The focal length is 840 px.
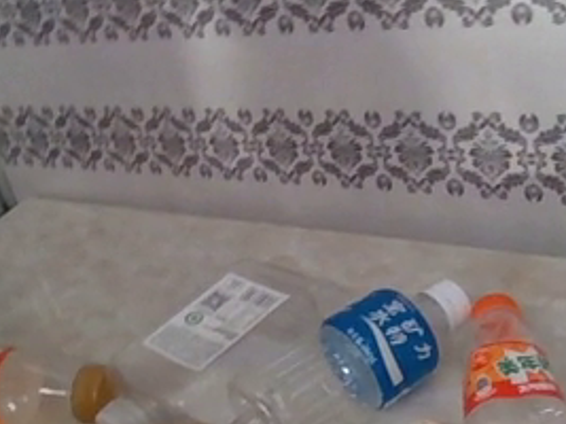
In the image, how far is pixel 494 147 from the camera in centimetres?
60.8

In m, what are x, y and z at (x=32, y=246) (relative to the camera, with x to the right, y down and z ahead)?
(-0.245, 0.035, 0.813)

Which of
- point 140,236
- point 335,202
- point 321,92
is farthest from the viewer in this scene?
point 140,236

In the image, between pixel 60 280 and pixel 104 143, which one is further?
pixel 104 143

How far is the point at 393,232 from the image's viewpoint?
0.697m

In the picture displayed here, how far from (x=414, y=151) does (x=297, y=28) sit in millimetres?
128

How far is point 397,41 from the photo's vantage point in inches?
23.78

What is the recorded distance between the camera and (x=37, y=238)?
830 mm

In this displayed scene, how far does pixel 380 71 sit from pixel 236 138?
0.160m

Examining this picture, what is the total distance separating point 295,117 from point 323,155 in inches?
1.51

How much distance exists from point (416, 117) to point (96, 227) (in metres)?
0.350

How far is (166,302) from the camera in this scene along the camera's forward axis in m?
0.676

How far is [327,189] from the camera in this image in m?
0.707

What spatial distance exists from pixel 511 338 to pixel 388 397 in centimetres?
8.1

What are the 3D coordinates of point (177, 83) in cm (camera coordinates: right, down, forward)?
(-9.2, -11.0, 73.0)

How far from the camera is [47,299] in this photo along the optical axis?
722mm

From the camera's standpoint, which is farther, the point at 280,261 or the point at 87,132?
the point at 87,132

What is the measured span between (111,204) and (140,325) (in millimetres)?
237

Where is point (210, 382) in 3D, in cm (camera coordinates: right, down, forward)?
(-4.3, 10.3, 49.5)

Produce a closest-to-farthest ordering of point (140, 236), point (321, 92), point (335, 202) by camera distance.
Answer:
point (321, 92), point (335, 202), point (140, 236)

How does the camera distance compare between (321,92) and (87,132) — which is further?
(87,132)

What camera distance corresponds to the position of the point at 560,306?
0.560 m

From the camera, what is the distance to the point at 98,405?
20.87 inches
